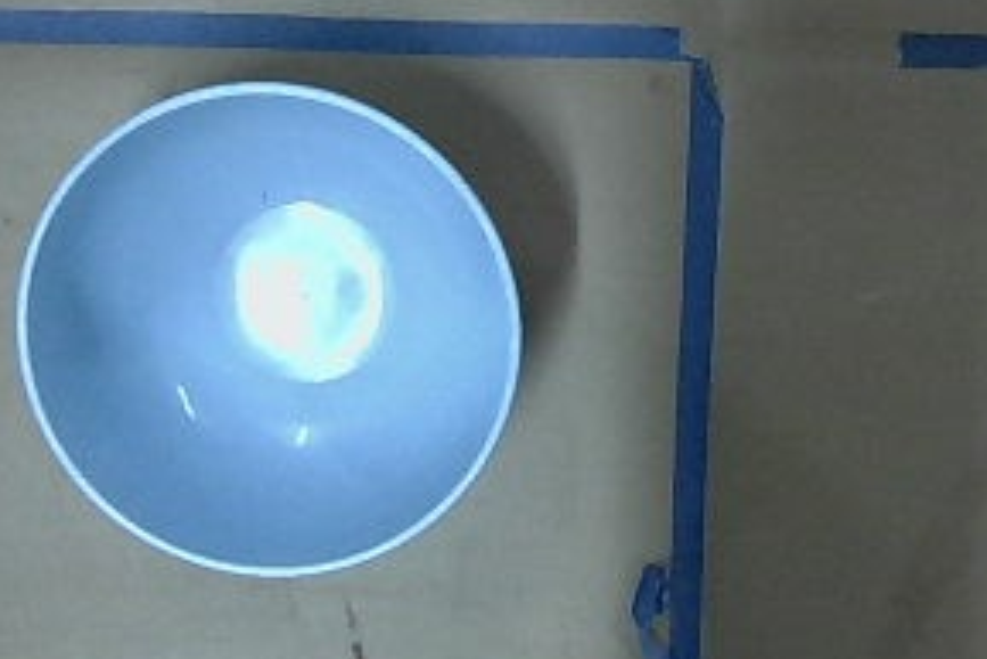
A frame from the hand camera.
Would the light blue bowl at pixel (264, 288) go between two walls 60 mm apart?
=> No
